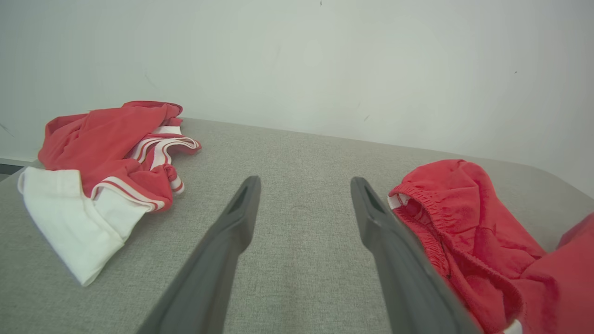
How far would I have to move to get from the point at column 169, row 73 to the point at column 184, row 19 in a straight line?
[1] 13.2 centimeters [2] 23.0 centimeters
1
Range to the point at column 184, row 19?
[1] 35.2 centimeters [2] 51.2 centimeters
2
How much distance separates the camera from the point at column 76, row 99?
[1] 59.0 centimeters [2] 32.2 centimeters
1
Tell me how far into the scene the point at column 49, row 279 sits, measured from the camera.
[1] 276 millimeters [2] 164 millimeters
2
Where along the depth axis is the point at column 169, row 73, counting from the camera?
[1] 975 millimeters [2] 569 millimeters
2
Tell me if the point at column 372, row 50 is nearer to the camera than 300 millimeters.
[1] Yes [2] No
2
